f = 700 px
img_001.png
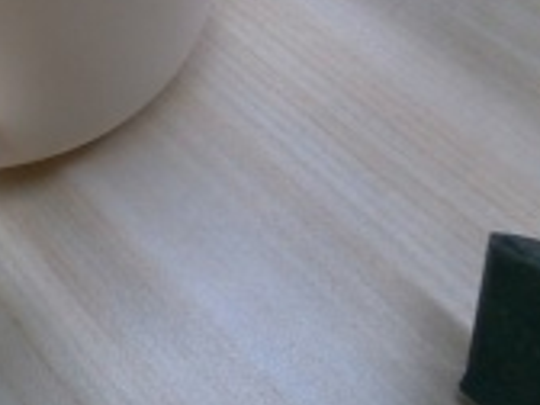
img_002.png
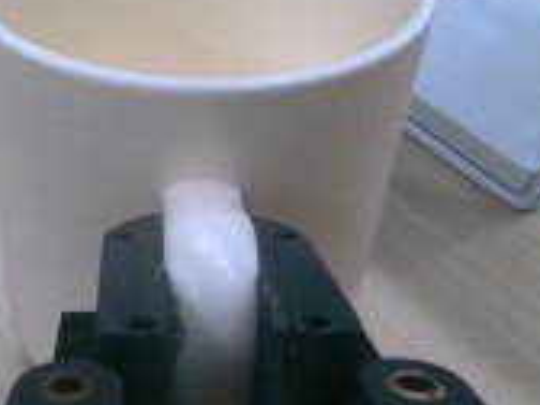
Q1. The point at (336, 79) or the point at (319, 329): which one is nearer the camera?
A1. The point at (319, 329) is nearer the lens.

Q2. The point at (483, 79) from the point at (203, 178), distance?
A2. The distance is about 17.7cm.

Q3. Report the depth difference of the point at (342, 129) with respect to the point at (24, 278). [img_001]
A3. Roughly 2.5cm.

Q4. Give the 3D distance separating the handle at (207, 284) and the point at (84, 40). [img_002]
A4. About 11.4cm apart.

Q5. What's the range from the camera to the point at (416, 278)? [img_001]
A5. Its depth is about 11.5cm.

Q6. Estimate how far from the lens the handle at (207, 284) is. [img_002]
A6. Around 8.2cm.

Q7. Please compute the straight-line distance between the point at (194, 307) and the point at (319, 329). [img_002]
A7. It comes to 1.6cm.

